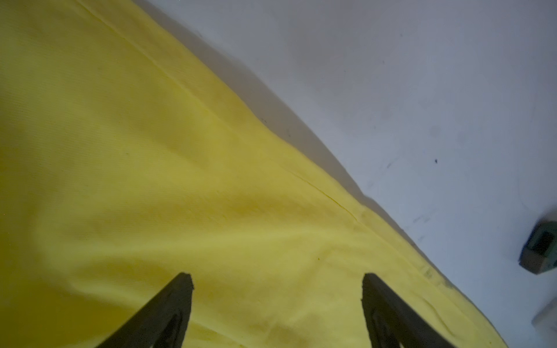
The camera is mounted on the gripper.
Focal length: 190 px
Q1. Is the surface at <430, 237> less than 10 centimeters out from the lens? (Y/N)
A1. N

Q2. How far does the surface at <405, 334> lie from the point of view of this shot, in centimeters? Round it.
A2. approx. 6 centimeters

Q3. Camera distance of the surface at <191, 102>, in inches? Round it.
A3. approx. 5 inches

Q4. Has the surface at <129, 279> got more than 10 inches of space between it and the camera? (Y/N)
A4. N

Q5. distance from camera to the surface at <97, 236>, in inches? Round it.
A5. approx. 5 inches

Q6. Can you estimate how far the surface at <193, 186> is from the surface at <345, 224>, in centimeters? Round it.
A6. approx. 13 centimeters

